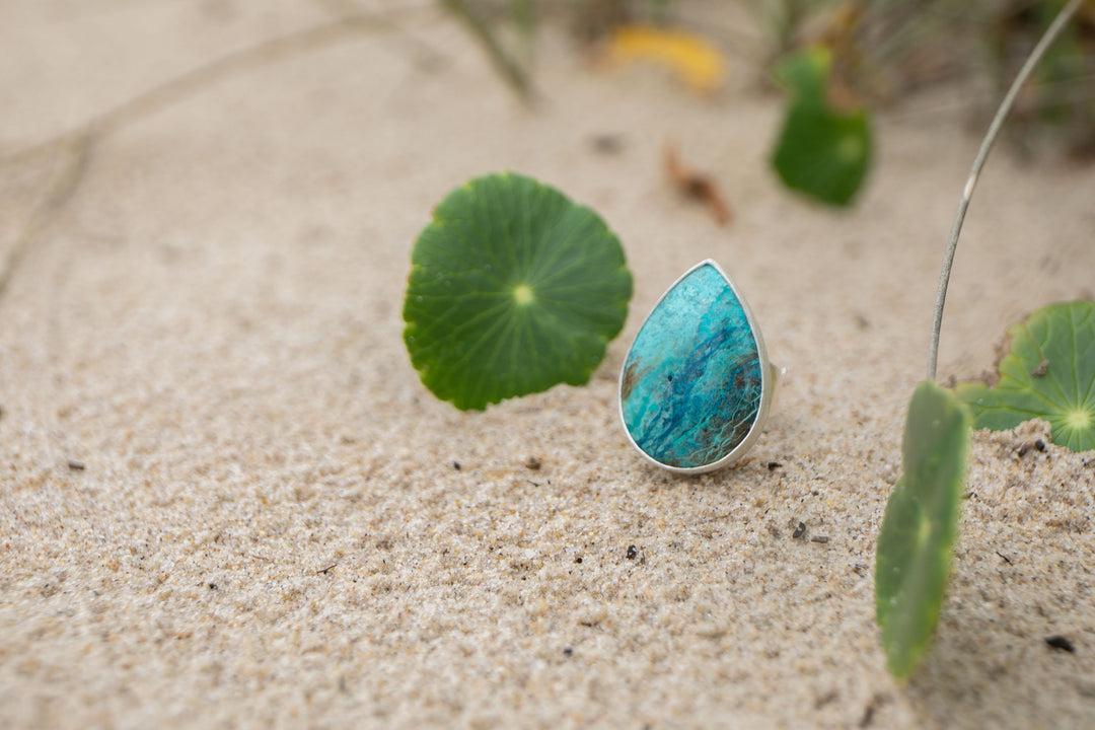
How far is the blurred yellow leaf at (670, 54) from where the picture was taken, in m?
approximately 0.303 m
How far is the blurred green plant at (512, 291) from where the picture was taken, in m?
approximately 0.183 m
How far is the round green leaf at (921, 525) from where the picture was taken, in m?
approximately 0.135 m
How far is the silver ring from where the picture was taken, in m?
approximately 0.163 m
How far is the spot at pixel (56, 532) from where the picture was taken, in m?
approximately 0.162 m
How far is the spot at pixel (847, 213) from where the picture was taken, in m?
approximately 0.250 m
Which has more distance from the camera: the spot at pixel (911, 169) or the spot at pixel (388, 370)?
the spot at pixel (911, 169)
